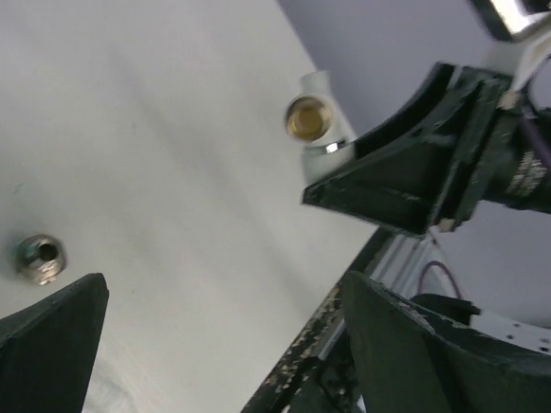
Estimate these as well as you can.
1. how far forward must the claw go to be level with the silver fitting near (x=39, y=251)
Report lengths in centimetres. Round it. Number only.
10
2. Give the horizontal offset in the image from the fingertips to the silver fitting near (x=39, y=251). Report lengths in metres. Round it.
left 0.14
